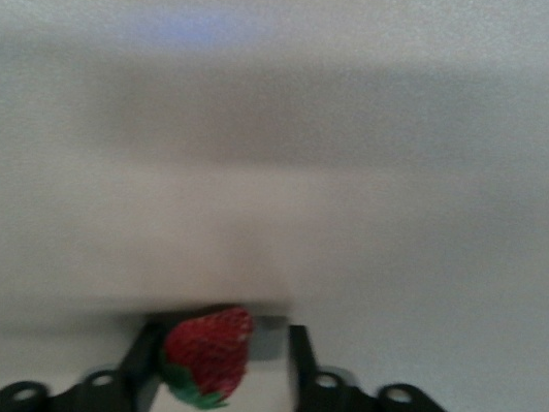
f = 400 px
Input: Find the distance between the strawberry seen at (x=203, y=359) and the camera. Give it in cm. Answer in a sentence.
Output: From where the picture was taken, the strawberry seen at (x=203, y=359) is about 13.3 cm away.
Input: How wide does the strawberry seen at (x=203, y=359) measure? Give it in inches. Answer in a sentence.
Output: Measured across, the strawberry seen at (x=203, y=359) comes to 1.2 in.
